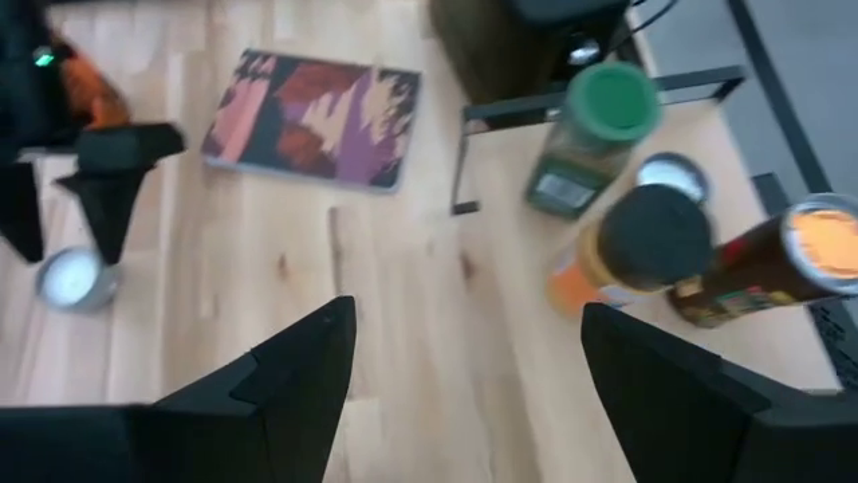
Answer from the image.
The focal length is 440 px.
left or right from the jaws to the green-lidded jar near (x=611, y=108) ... right
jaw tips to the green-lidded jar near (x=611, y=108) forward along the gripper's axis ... 0.121m
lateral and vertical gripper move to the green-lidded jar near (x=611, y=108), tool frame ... right: 0.075m / up: 0.045m
